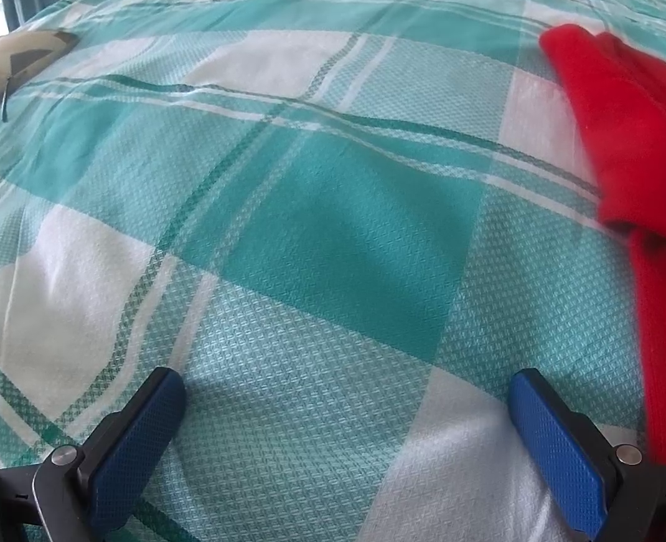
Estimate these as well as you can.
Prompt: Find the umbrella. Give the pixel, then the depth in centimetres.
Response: not in view

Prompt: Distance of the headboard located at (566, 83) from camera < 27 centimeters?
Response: no headboard visible

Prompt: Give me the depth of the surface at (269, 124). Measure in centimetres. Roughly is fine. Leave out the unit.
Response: 15

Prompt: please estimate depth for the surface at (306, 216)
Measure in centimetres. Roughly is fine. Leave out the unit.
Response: 12

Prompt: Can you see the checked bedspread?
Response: yes

